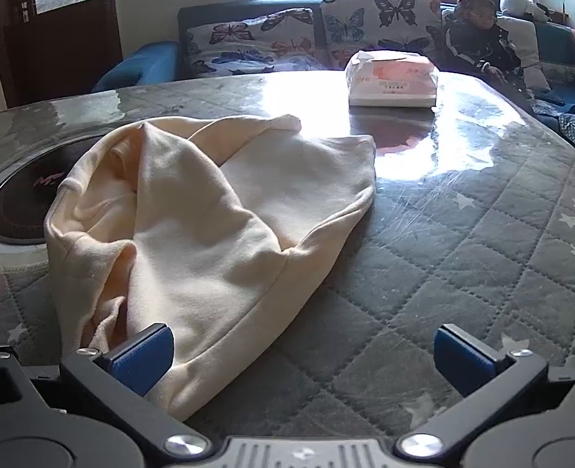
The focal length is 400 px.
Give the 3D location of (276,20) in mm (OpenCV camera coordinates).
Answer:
(-57, -994, 1691)

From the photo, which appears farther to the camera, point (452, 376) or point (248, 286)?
point (248, 286)

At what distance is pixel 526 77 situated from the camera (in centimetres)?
166.9

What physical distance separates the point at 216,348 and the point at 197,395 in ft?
0.083

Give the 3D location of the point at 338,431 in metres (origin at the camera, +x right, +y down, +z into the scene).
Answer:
(0.023, 0.091, 0.168)

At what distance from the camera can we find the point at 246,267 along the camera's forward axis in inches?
9.01

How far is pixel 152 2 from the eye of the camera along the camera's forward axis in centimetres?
175.8

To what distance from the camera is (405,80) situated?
0.482 meters

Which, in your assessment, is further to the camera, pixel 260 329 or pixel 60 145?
pixel 60 145

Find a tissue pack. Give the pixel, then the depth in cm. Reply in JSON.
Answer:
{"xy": [392, 79], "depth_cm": 48.4}

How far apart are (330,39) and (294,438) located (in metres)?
1.877

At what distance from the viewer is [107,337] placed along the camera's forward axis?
17.7 cm

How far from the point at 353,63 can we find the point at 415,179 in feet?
0.770

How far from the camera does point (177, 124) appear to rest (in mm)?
364

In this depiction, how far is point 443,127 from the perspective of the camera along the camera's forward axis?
45.1 cm

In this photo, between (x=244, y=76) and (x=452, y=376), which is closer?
(x=452, y=376)

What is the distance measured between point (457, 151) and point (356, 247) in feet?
0.675

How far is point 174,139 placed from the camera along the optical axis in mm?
311
